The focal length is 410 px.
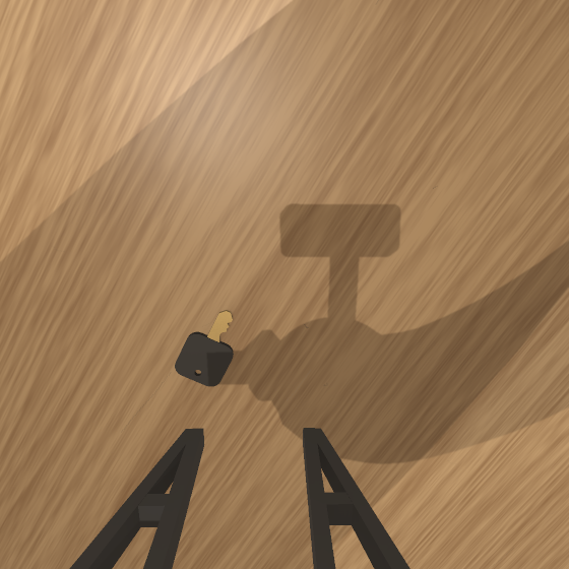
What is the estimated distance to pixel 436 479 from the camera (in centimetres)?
26.3

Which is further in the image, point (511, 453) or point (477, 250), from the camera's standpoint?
point (511, 453)

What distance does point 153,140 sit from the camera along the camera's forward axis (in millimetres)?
200

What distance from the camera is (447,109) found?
20.1cm

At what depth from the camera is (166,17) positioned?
185 mm

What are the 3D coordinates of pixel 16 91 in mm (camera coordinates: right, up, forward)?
(-125, 90, 191)

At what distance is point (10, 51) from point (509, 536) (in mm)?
404

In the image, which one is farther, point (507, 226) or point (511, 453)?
point (511, 453)

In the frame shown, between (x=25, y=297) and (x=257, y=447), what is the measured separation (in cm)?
15.7

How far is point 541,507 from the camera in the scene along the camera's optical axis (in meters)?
0.273

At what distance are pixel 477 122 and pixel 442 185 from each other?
0.033 metres

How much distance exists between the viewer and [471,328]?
23.4 cm

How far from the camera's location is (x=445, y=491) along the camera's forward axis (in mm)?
267

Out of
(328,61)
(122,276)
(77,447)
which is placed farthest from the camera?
(77,447)

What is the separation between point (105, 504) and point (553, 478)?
0.288m

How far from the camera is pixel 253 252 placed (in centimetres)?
21.7

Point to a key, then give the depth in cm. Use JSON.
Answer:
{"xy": [206, 354], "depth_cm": 22.9}

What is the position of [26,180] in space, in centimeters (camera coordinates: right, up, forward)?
(-12.7, 5.1, 20.2)
